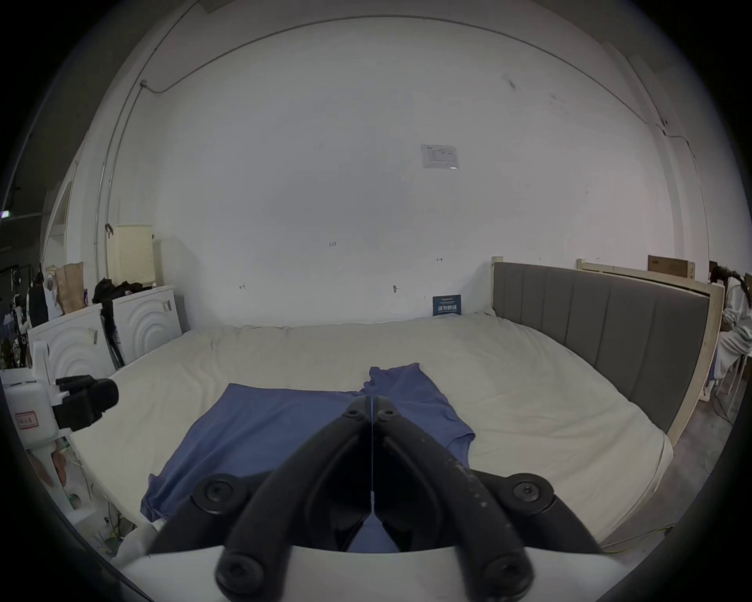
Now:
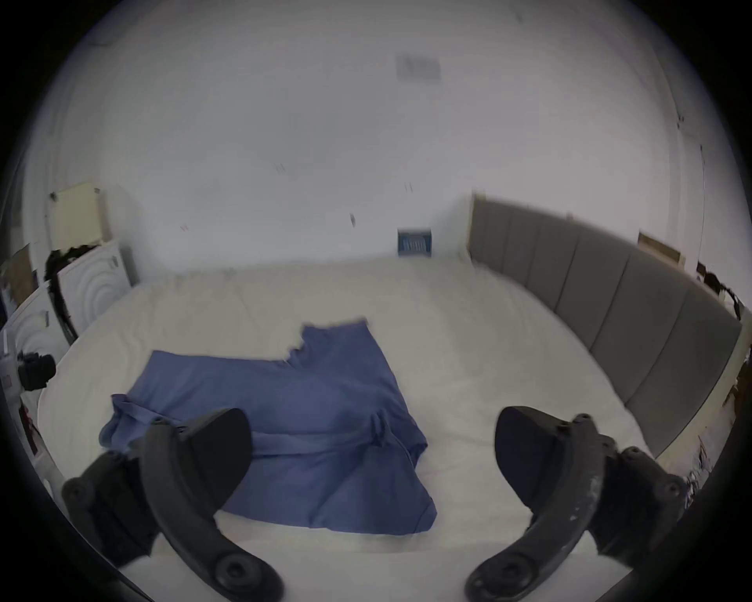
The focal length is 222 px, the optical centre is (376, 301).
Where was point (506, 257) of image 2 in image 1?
[523, 308]
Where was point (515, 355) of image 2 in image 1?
[533, 378]
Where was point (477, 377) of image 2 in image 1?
[505, 394]
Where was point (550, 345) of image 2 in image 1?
[561, 367]
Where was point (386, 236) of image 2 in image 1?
[423, 302]
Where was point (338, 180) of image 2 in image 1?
[381, 253]
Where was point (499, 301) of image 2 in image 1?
[519, 343]
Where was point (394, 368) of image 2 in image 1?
[444, 393]
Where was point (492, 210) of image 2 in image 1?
[508, 270]
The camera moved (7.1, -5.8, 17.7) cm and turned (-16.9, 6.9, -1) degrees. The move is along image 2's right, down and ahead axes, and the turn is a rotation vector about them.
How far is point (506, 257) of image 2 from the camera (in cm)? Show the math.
Match in image 1: (523, 308)
Lens distortion: too large to triangulate
Depth by eye ≈ 72.4 cm
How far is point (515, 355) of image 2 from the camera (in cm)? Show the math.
Match in image 1: (533, 378)
Lens distortion: too large to triangulate
Depth by eye ≈ 42.2 cm
